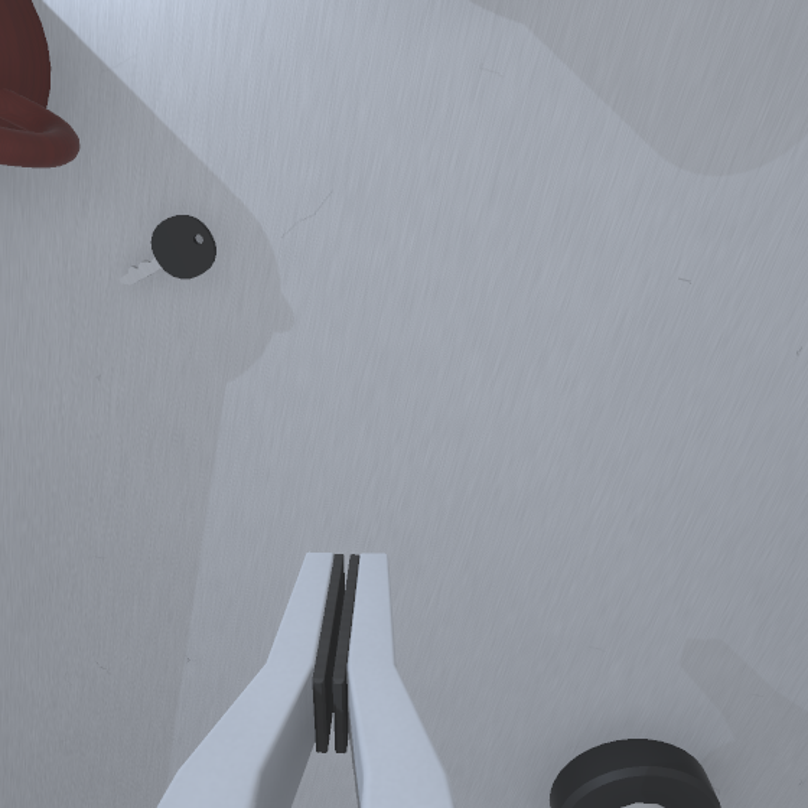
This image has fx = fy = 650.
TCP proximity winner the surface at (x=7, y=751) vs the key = The key
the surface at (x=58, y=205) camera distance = 25.8 centimetres
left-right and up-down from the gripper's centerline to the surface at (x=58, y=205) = Left 12.9 centimetres, then up 4.7 centimetres
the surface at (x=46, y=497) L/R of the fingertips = Left
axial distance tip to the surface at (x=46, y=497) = 16.7 centimetres
